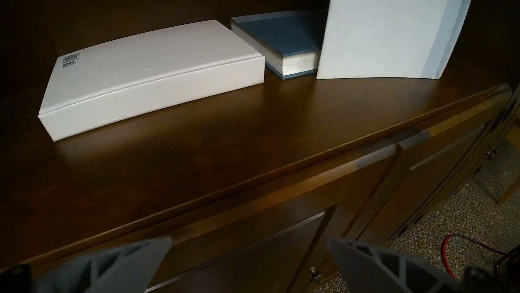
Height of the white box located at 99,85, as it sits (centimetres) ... 3
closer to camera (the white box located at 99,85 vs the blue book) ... white box
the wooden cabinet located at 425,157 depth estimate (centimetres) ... 30
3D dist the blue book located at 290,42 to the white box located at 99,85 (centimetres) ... 23
